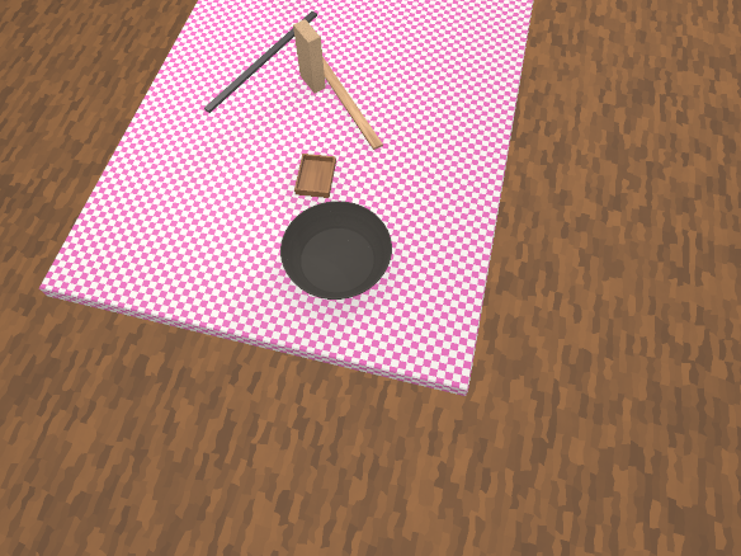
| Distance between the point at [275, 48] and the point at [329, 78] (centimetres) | 12.2 centimetres |
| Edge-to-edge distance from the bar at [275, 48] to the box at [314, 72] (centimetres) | 7.2 centimetres |
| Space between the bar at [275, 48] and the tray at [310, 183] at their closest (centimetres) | 19.1 centimetres |
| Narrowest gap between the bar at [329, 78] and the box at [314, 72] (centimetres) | 1.0 centimetres |
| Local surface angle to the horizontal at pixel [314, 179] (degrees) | 0 deg |
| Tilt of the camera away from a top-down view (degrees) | 26 deg |
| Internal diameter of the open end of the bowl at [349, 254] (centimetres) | 15.3 centimetres |
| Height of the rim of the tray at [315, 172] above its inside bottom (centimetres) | 1.2 centimetres |
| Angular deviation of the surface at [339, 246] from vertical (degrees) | 90 deg |
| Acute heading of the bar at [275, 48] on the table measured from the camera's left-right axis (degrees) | 54 deg |
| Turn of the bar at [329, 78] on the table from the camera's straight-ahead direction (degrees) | 28 deg |
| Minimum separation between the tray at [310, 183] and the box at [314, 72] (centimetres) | 14.0 centimetres |
